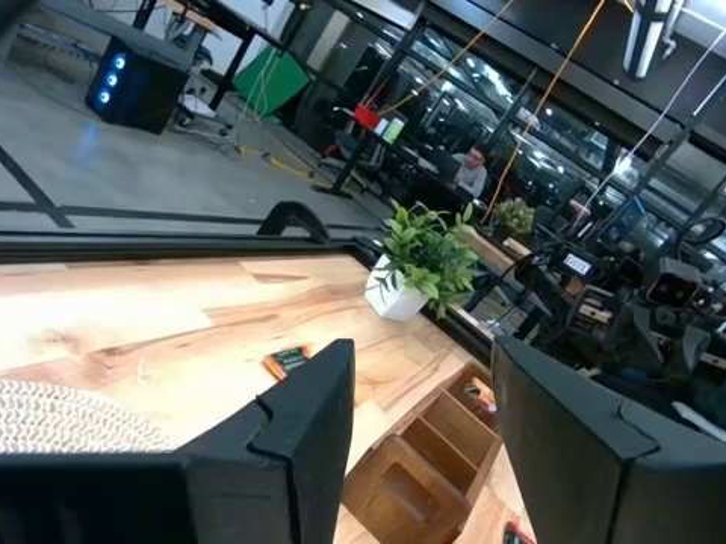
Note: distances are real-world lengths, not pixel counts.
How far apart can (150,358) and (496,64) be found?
3.757 meters

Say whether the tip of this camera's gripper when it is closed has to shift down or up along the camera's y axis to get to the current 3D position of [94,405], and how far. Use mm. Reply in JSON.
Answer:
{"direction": "down", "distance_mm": 56}

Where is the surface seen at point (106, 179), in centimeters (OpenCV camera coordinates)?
(-125.1, -45.5, 243.9)

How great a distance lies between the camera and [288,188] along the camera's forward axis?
391.7 centimetres

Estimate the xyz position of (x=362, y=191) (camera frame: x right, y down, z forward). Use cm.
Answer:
(-0.2, -64.0, 390.3)

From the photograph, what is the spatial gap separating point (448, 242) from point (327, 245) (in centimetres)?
19.3

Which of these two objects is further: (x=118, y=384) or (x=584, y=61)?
(x=584, y=61)

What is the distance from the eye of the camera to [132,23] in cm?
321.6

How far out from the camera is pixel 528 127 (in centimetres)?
355.2

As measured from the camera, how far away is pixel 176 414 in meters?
0.322

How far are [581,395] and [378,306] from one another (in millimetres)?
603

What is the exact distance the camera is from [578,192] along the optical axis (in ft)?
11.420

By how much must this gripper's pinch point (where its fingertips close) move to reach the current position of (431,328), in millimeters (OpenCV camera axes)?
(92, 67, 640)

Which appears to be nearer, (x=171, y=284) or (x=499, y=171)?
(x=171, y=284)

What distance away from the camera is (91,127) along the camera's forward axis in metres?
2.860

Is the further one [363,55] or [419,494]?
[363,55]

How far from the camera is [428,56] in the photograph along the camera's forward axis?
12.067 ft

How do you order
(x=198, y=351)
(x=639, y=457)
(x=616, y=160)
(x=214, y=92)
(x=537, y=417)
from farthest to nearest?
(x=214, y=92), (x=616, y=160), (x=198, y=351), (x=537, y=417), (x=639, y=457)

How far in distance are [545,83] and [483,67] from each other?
46.5 cm

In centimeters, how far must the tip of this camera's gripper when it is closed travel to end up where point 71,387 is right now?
26.8

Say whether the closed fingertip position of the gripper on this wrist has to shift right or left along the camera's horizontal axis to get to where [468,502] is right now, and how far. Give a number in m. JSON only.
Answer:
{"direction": "right", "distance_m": 0.056}

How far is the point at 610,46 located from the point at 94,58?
363.4 cm

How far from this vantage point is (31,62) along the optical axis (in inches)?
124.49

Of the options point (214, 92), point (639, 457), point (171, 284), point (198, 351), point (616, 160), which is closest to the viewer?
point (639, 457)

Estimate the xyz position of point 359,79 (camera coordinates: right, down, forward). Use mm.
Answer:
(-26, -1495, 3815)

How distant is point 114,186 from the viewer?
2.401m

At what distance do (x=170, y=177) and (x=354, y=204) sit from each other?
158.9 centimetres
